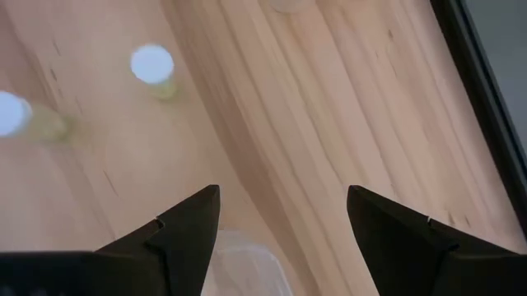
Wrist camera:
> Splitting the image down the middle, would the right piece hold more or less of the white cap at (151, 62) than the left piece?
less
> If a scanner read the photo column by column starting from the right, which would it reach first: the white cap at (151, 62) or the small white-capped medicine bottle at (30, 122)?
the white cap
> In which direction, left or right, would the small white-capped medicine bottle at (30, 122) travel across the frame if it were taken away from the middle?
left
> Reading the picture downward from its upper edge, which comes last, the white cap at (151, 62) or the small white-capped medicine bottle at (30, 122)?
the small white-capped medicine bottle
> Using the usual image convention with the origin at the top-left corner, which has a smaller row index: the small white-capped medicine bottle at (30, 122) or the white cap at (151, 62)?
the white cap
